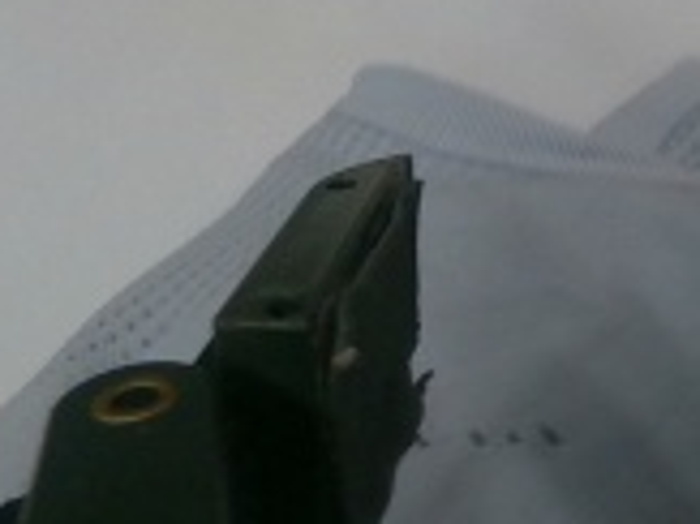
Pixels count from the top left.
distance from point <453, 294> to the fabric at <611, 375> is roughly 3.6 centimeters
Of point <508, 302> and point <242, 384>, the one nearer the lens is point <242, 384>.
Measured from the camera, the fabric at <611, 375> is 16.9 centimeters away.
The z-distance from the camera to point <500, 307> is 18.2 centimeters.
